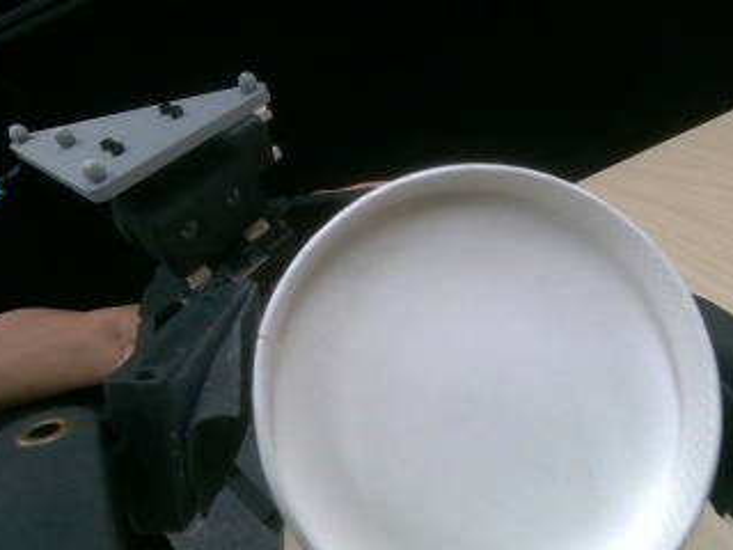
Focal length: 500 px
The range from the camera to the spot at x=605, y=40 is 84.7 centimeters.
The spot at x=424, y=269 lies at roughly 8.2 centimeters from the camera.
Taking depth into account, the spot at x=521, y=489 and the spot at x=424, y=269 are 3.7 centimeters apart.
